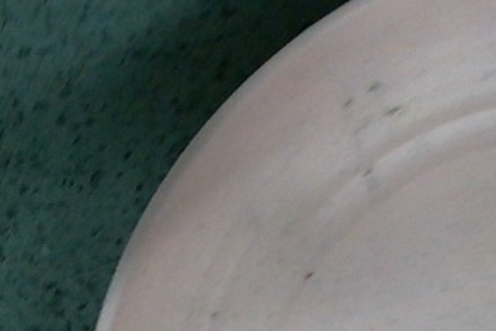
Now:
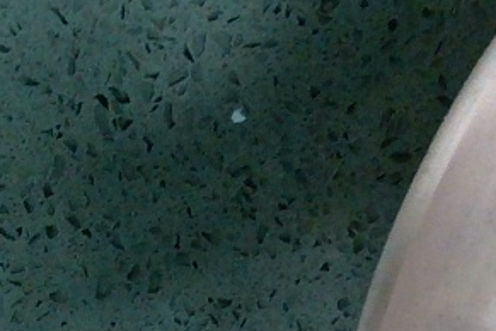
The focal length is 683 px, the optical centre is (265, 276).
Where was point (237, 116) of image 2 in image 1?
[45, 251]
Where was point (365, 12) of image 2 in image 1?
[120, 182]
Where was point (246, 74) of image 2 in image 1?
[48, 225]
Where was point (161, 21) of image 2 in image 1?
out of view
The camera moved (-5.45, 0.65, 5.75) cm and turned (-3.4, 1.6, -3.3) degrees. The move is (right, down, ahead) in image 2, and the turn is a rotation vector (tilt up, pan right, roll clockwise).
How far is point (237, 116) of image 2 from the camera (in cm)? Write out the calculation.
Match in image 1: (45, 251)
Lens distortion: small
With the camera's turn undone = (45, 251) rotated by (3.4, -1.6, 3.3) degrees = (26, 196)
Parallax in x = 26 - 237 = -211 px
Pixels from centre = 26 - 265 = -239 px
Depth = (focal length * move right - pixels from centre * move ahead) / parallax = (683 * (-5.45) - (-239) * 5.75) / (-211) = (-3722.35 - (-1374.25)) / (-211) = -2348.1 / (-211) = 11.1 cm
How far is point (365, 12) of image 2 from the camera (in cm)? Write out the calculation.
Match in image 1: (120, 182)
Lens distortion: small
With the camera's turn undone = (120, 182) rotated by (3.4, -1.6, 3.3) degrees = (105, 131)
Parallax in x = 105 - 365 = -260 px
Pixels from centre = 105 - 265 = -160 px
Depth = (focal length * move right - pixels from centre * move ahead) / parallax = (683 * (-5.45) - (-160) * 5.75) / (-260) = (-3722.35 - (-920)) / (-260) = -2802.35 / (-260) = 10.8 cm
